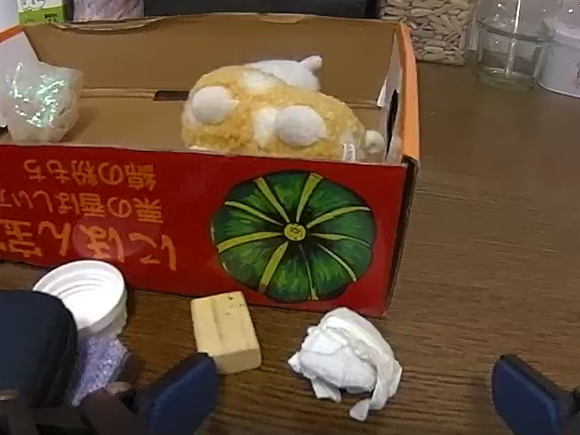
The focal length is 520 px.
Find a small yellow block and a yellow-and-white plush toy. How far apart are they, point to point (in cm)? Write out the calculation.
Small yellow block: at (223, 331), depth: about 17.7 cm
Yellow-and-white plush toy: at (265, 106), depth: about 25.3 cm
Difference across the image: about 10.0 cm
Depth difference = 25.3 - 17.7 = 7.6 cm
Straight-line distance = sqrt(difference across the image^2 + depth difference^2) = sqrt(10.0^2 + 7.6^2) = 12.6 cm
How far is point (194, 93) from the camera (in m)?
0.25
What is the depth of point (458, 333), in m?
0.20
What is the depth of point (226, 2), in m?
0.49
